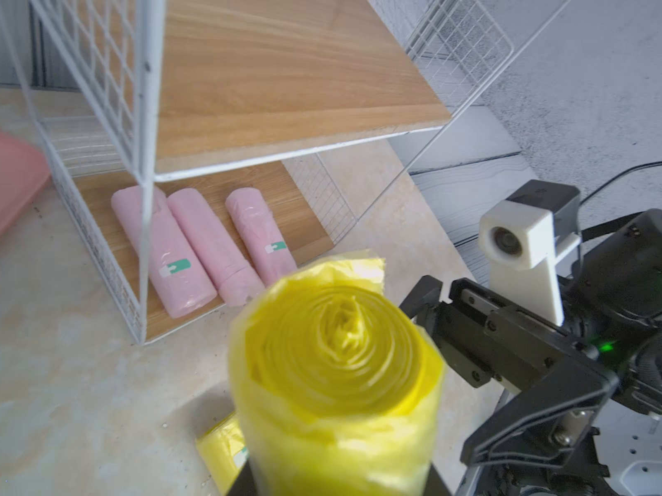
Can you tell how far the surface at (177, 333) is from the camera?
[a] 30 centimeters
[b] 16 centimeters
[a] 30 centimeters
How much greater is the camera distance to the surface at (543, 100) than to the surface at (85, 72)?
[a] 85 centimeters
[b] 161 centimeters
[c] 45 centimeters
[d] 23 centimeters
[c] 45 centimeters
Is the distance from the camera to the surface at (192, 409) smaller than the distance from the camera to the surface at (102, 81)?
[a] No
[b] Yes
[a] No
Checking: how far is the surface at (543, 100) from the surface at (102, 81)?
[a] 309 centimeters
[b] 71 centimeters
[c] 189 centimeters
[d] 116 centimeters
[b] 71 centimeters
